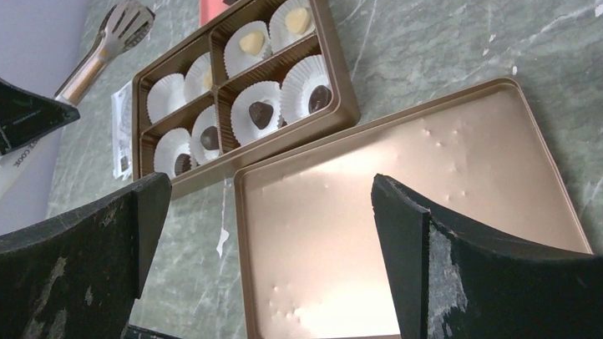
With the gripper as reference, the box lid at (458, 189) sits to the right.
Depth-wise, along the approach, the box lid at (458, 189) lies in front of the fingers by 90 millimetres.
